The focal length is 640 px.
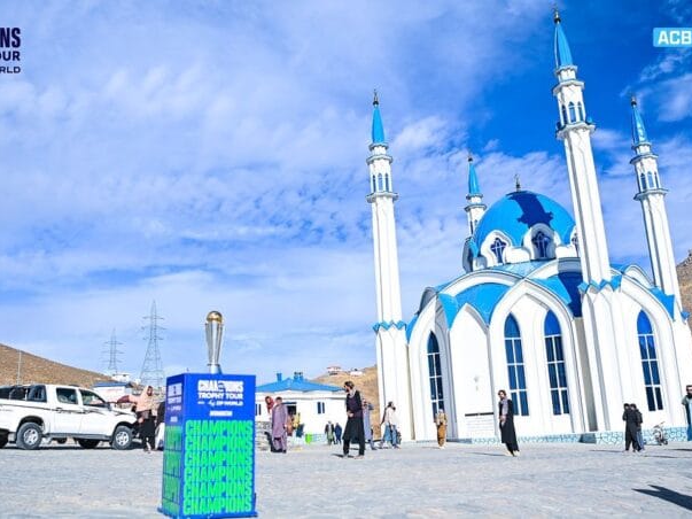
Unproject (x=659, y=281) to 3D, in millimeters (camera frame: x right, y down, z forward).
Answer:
(15688, 1124, 32171)

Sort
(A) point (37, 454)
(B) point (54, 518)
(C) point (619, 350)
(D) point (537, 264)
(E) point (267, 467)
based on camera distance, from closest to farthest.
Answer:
1. (B) point (54, 518)
2. (E) point (267, 467)
3. (A) point (37, 454)
4. (C) point (619, 350)
5. (D) point (537, 264)

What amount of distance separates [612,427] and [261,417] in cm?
2296

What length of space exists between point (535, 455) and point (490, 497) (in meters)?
9.35

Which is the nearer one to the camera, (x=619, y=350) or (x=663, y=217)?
(x=619, y=350)

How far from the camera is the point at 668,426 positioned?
26.6 m

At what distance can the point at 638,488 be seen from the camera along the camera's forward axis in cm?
896

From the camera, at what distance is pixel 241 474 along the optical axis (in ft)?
22.2

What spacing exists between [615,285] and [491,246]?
9.05m

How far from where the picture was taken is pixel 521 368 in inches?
1131

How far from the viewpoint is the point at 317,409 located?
44251 mm

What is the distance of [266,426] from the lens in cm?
2972

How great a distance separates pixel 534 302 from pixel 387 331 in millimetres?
7235

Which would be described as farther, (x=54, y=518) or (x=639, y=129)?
(x=639, y=129)

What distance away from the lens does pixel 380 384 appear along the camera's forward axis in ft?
105

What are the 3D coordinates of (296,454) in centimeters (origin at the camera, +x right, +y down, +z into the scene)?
(-146, 578, 1911)

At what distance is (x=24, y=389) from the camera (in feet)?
60.4

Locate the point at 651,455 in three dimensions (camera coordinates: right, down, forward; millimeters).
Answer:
(7249, 4647, 15258)

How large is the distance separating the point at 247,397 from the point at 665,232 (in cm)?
3111

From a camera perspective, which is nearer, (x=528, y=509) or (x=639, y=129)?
(x=528, y=509)

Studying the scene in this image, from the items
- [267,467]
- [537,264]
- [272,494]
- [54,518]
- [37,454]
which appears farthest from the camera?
[537,264]

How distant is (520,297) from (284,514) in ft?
79.4

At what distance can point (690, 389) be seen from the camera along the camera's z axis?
14.6 meters
